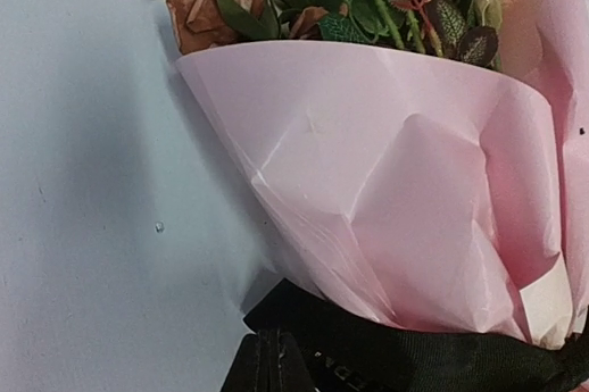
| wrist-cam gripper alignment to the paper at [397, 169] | 4.3 cm right; 2.5 cm up |
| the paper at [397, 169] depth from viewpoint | 13.0 cm |
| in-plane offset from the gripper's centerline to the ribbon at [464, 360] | 6.6 cm right; 2.5 cm down |
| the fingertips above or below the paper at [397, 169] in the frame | below |
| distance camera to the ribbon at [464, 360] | 10.8 cm |
